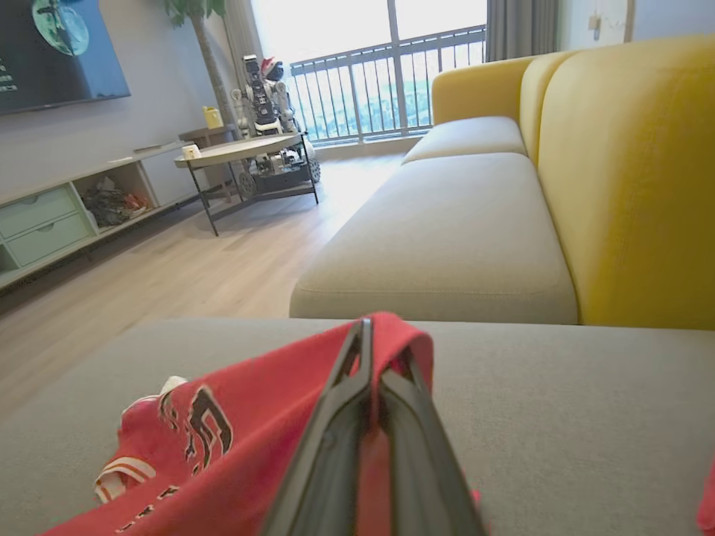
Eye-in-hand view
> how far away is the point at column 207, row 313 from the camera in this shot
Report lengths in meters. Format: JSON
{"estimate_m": 1.37}
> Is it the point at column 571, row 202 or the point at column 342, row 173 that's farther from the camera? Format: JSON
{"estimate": "point at column 342, row 173"}
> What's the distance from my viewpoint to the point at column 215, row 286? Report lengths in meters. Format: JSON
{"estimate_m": 1.56}
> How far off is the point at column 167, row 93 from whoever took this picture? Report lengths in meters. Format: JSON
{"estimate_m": 2.65}
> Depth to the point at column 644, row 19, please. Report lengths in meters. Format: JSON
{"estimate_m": 1.05}
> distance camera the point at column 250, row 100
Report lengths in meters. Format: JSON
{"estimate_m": 2.52}
